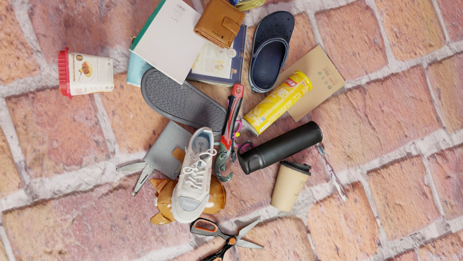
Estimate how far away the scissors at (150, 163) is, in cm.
90.4
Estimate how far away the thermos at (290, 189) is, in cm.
93.7
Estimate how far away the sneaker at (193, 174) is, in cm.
80.2
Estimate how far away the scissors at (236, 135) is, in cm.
94.9
